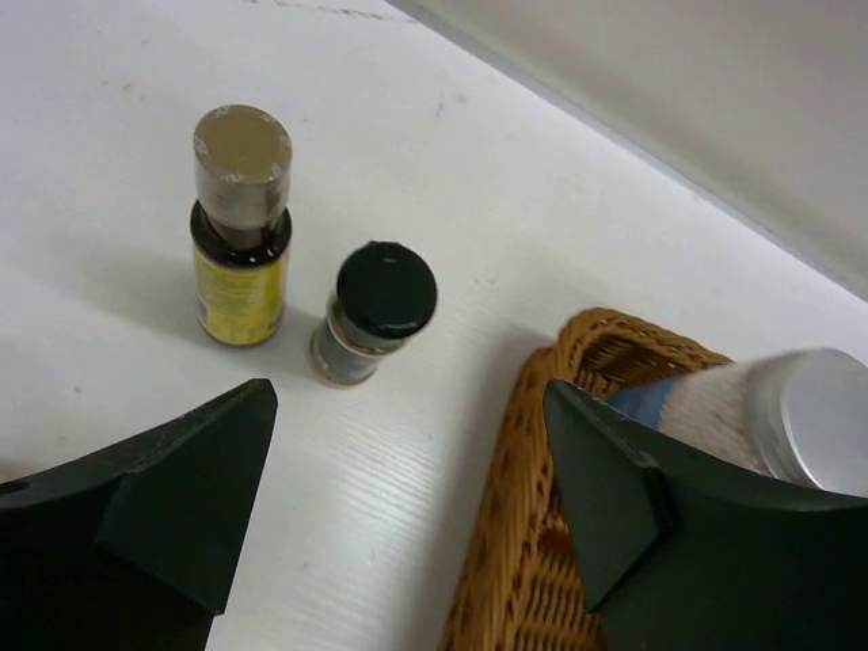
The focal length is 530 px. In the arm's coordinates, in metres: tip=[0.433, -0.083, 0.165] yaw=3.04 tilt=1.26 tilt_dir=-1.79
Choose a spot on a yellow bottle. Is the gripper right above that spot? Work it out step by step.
Yellow bottle: at (240, 224)
Where the gripper would land: (316, 456)
Gap right in the image ≈ -0.050 m
Gap up in the image ≈ 0.055 m
Image right, in the arm's axes = (cos(yaw), sin(yaw)) = (cos(3.04), sin(3.04)) = (-0.995, 0.101)
Image up, in the arm's axes = (-sin(yaw), cos(yaw)) = (-0.101, -0.995)
Move = gap right × image right + gap up × image up = -0.050 × (-0.995, 0.101) + 0.055 × (-0.101, -0.995) = (0.044, -0.060) m
New position = tip + move = (0.433, -0.083) + (0.044, -0.060) = (0.477, -0.143) m
Length of the move = √(0.044² + (-0.060)²) = 0.074 m
Lined up (within 0.02 m)? 0.074 ≥ 0.02, so no
